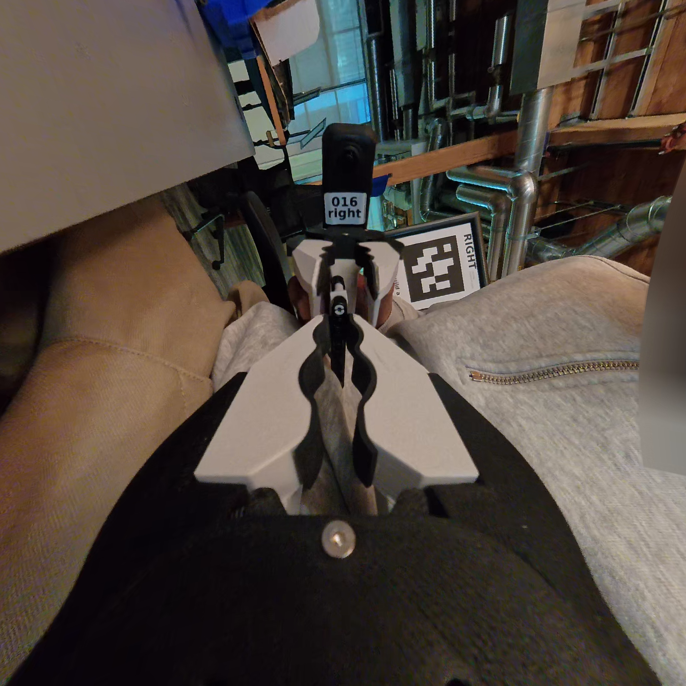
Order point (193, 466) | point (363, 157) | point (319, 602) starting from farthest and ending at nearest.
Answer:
point (363, 157)
point (193, 466)
point (319, 602)

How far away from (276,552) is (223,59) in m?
0.64

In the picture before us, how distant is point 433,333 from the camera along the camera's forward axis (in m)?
0.23

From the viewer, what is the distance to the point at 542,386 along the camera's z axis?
18.5cm

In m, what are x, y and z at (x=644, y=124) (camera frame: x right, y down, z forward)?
(1.980, -1.434, 1.889)

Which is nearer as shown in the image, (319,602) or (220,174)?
(319,602)

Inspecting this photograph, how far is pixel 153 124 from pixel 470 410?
0.16 m

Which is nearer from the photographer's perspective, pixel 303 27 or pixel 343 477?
pixel 343 477

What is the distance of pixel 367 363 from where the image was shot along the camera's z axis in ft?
0.33

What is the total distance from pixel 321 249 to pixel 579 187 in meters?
3.60

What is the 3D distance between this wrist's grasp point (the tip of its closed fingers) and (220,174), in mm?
2265

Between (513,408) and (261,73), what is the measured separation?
1663 mm

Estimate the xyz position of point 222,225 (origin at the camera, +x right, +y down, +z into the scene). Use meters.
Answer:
(-0.903, -0.876, 2.148)

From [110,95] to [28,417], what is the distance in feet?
0.33

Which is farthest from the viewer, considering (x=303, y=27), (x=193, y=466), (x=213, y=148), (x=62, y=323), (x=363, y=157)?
(x=303, y=27)

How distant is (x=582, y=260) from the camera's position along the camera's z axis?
0.27m

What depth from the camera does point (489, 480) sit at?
2.52 inches

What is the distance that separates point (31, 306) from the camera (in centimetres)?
11.9

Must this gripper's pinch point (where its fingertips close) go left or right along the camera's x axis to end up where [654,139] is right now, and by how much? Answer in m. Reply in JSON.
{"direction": "right", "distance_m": 1.957}

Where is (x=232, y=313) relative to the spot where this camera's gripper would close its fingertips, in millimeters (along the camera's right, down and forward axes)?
(-92, -10, 87)

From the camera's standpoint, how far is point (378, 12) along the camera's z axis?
4.20 m

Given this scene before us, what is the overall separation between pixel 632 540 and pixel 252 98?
4.25m

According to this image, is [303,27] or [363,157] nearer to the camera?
[363,157]

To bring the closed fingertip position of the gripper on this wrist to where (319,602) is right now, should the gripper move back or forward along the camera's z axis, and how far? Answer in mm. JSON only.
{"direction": "back", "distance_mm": 110}

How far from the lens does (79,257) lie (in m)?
0.12

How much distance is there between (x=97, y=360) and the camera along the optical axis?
101 mm

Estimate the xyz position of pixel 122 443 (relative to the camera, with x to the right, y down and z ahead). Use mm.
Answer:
(-71, 32, 92)
